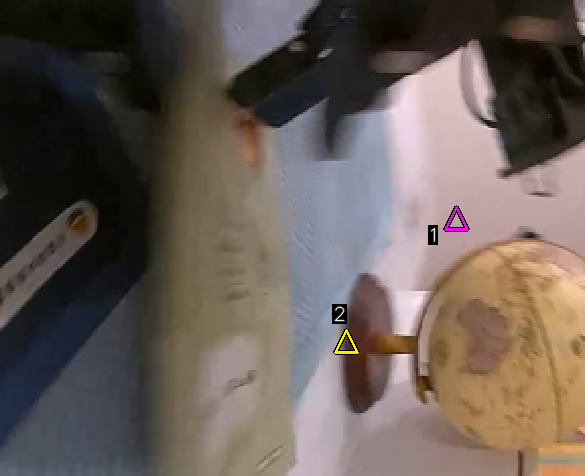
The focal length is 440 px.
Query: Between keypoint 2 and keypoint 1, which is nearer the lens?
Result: Keypoint 2.
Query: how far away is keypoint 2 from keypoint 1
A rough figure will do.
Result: 1327 millimeters.
